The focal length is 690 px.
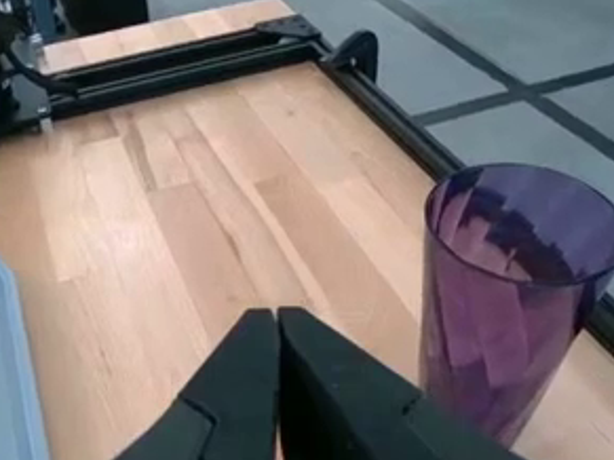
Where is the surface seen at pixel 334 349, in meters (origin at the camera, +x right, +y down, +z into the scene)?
(0.003, 0.016, 0.095)

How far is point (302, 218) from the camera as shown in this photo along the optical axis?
1.958ft

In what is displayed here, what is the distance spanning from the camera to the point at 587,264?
1.197ft

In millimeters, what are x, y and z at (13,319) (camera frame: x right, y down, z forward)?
(-215, 66, 471)

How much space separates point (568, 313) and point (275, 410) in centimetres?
28.4

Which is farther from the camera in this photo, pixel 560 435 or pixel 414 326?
pixel 414 326

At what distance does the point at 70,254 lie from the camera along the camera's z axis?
21.90 inches

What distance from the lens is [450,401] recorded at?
15.95 inches

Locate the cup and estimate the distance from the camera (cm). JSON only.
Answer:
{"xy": [520, 290], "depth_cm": 31.8}

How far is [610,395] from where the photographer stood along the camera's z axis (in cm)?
46.5

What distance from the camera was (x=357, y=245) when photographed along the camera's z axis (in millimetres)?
569

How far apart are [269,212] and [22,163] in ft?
0.865

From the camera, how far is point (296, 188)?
628mm

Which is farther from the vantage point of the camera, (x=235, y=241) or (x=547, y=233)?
(x=235, y=241)

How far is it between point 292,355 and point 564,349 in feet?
0.976

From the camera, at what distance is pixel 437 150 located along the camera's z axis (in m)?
0.654

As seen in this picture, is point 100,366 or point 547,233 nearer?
point 547,233

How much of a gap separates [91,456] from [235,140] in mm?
366
